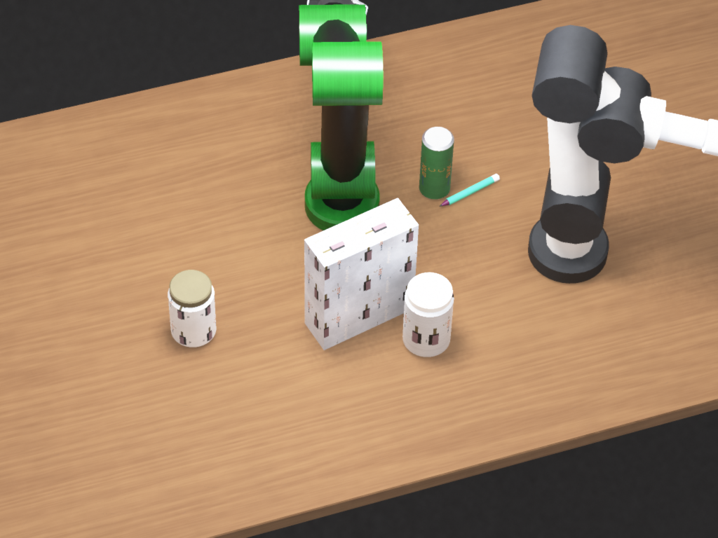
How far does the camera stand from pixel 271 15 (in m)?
5.126

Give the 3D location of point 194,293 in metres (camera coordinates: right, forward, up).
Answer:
(-0.257, 3.381, -0.038)

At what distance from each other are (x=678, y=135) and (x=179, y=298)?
0.811 meters

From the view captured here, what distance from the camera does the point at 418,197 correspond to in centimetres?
366.5

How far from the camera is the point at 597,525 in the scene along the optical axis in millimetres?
4279

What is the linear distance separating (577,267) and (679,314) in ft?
0.600

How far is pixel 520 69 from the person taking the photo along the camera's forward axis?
3.853 metres

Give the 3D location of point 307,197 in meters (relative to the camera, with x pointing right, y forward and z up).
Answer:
(-0.086, 3.615, 0.119)

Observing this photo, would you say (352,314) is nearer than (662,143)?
Yes

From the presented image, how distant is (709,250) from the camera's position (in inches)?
141.98

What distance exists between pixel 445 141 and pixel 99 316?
2.082ft

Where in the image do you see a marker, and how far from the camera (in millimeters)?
(470,190), 3663 millimeters

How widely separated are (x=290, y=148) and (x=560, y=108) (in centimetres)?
64.1

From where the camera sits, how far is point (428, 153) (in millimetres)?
3572

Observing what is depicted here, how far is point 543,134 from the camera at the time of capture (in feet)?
12.332

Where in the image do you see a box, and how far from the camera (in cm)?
(359, 272), 335.7 cm

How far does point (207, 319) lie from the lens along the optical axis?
3.417 meters

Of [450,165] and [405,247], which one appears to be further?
[450,165]

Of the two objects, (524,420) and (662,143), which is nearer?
(524,420)
